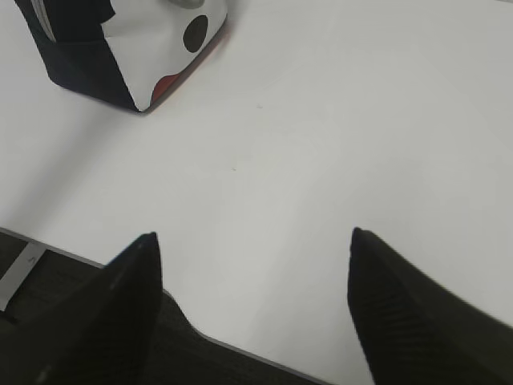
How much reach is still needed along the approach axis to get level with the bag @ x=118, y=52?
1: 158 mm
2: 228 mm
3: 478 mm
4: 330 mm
4

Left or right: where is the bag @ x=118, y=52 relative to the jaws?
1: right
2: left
2

